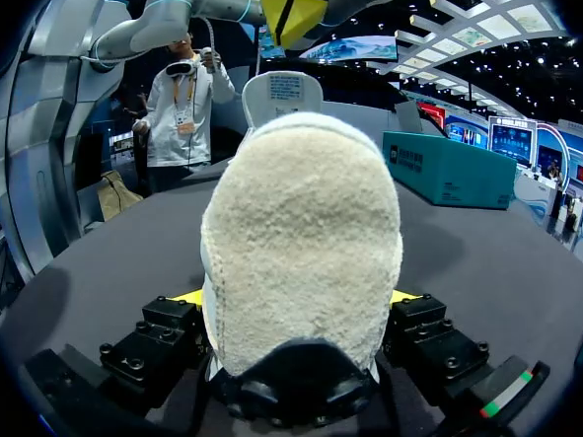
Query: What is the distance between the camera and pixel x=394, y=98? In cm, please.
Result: About 216.0 cm.
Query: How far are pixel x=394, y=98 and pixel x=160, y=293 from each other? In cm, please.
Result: About 296.7 cm.
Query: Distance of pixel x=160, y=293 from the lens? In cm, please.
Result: Approximately 14.6 cm.
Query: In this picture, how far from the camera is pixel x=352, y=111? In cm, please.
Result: Looks like 228.9 cm.
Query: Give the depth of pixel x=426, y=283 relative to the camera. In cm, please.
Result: I'd estimate 15.9 cm.
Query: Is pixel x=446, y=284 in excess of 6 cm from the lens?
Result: yes
